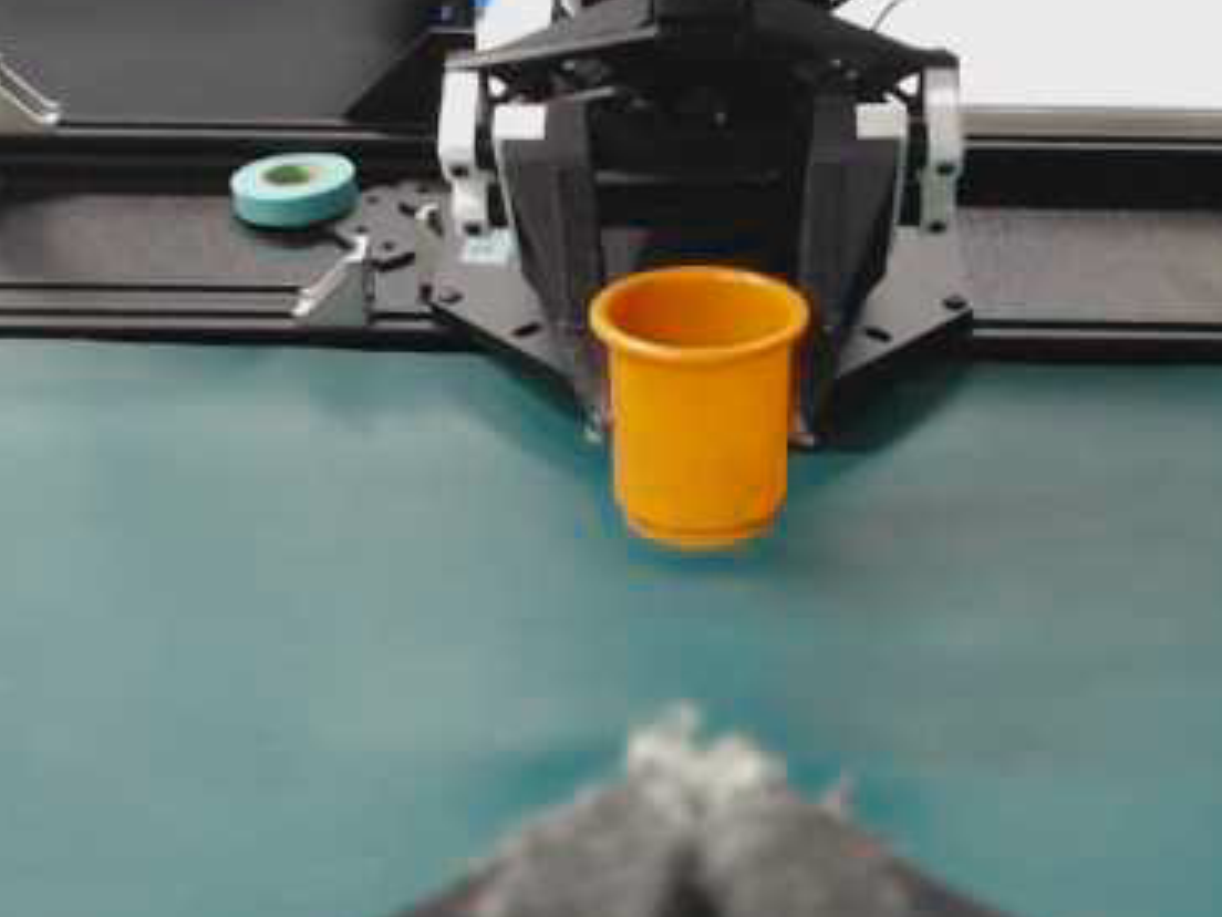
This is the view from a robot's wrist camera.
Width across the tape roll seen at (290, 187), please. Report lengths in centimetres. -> About 5.0 centimetres, judging by the image.
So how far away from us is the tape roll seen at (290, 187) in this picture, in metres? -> The depth is 0.860 metres.
